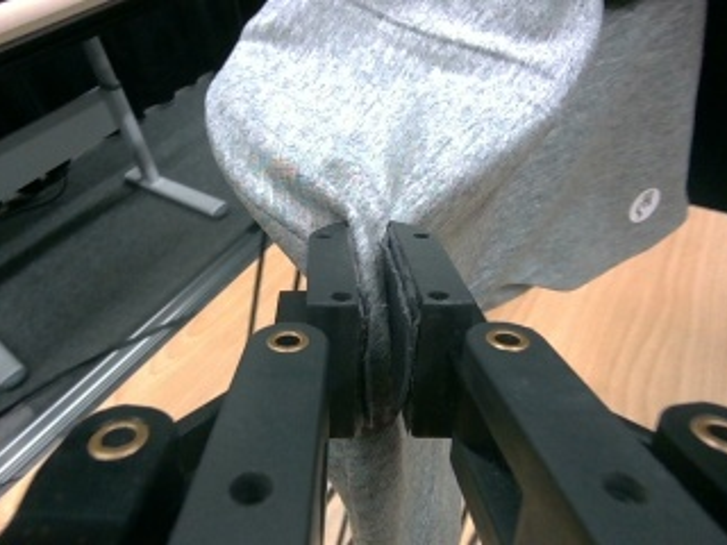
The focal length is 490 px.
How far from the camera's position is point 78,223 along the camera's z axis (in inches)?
66.92

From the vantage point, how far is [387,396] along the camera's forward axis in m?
0.098

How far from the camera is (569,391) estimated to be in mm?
66

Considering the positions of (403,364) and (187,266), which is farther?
(187,266)

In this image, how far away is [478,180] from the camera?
13.2 cm

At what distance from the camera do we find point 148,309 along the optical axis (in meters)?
1.383

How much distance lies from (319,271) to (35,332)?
156.5 centimetres

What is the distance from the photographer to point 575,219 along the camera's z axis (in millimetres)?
199

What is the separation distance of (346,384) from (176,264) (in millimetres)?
1543

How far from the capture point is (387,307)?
103mm

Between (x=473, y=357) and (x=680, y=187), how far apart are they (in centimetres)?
18.2

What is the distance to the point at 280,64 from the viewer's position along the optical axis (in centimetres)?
15.8

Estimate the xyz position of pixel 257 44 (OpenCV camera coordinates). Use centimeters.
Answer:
(-3.6, -7.7, 16.4)

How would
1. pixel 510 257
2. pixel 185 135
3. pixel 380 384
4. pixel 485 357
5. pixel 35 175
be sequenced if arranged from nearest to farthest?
pixel 485 357 → pixel 380 384 → pixel 510 257 → pixel 35 175 → pixel 185 135

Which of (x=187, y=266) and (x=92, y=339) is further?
(x=187, y=266)

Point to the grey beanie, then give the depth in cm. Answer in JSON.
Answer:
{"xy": [419, 123], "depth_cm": 14.2}

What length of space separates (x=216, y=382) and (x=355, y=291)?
36.0cm

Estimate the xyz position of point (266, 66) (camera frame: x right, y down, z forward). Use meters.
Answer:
(-0.031, -0.066, 0.157)
